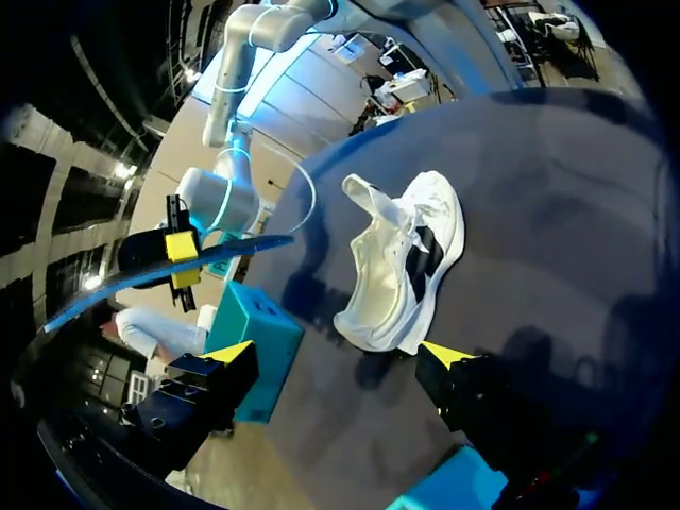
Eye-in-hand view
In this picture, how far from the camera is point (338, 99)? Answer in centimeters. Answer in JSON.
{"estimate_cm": 224.6}
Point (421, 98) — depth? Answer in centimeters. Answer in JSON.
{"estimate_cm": 185.6}
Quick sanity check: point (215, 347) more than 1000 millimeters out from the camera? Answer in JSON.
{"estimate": false}
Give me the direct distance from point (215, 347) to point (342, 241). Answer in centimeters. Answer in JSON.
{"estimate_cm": 62.8}
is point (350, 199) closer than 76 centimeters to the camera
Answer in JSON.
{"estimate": true}
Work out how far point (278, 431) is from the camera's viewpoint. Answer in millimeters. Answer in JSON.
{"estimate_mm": 423}
